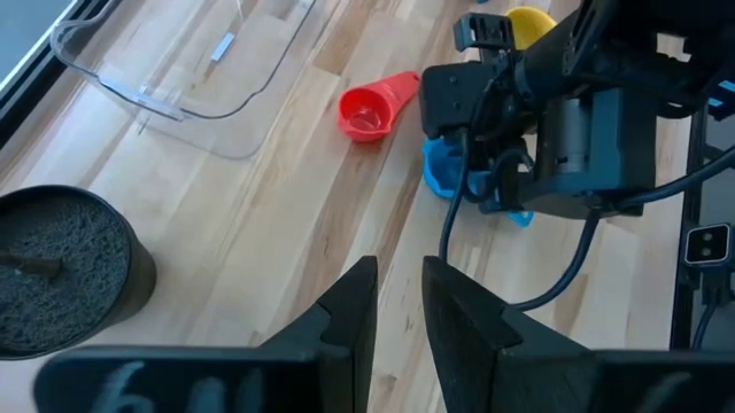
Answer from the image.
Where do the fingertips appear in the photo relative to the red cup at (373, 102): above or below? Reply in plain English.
The fingertips appear below the red cup at (373, 102) in the photo.

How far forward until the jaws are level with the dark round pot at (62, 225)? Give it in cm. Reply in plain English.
Measured along the approach axis, the fingertips are short of the dark round pot at (62, 225) by 16.0 cm.

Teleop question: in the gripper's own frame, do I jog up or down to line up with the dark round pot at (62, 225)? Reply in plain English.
To aim directly at the dark round pot at (62, 225), the end effector must shift, in its own frame, down.

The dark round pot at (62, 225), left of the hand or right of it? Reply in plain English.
The lateral correction needed for the dark round pot at (62, 225) is to the left.

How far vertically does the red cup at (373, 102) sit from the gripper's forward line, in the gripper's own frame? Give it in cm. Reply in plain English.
Aligning the fingers with the red cup at (373, 102), as seen in the wrist camera, takes a vertical move of 2.6 cm up.

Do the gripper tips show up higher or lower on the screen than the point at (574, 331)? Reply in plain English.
In the photo, the gripper tips appear higher than the point at (574, 331).

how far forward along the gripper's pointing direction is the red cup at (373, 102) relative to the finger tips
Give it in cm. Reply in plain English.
The gripper's remaining advance to be level with the red cup at (373, 102) is 34.2 cm.

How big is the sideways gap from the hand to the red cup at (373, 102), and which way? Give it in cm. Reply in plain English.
Measured left/right from the fingertips, the red cup at (373, 102) sits 0.7 cm left.

